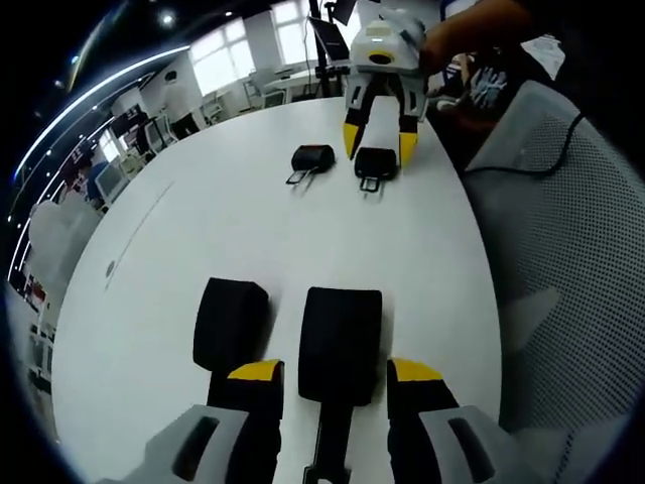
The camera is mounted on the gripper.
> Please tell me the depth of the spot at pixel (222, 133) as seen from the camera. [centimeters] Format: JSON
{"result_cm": 49.9}
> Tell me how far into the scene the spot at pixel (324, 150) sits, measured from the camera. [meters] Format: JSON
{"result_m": 0.256}
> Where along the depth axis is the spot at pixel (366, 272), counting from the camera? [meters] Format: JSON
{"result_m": 0.174}
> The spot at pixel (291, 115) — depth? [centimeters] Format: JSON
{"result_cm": 46.1}
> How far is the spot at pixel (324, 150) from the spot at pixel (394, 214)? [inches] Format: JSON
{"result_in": 5.2}
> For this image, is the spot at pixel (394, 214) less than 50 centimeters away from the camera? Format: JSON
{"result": true}
